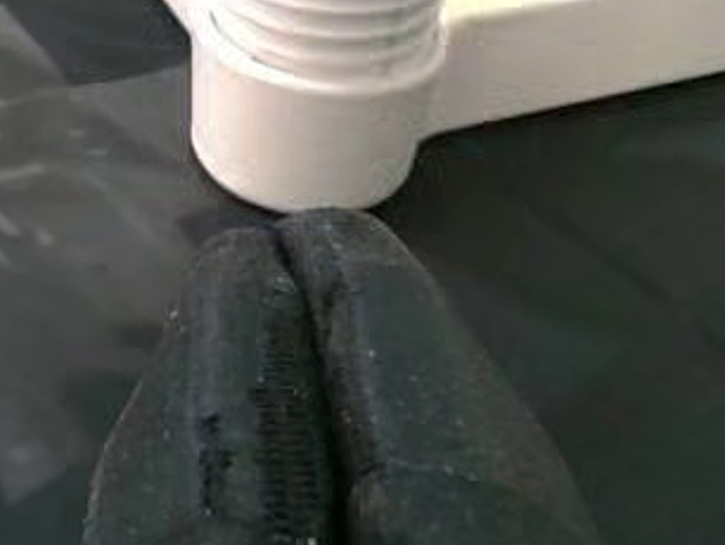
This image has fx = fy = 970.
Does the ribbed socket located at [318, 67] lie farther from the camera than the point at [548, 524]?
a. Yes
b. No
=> a
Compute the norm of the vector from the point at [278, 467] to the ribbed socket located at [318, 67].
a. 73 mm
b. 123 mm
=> b
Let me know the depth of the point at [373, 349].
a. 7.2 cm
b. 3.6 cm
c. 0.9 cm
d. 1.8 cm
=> a
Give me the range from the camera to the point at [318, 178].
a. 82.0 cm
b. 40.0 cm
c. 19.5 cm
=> c
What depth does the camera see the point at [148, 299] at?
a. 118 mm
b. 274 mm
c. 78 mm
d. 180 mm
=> d
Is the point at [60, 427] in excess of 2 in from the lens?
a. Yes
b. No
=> a
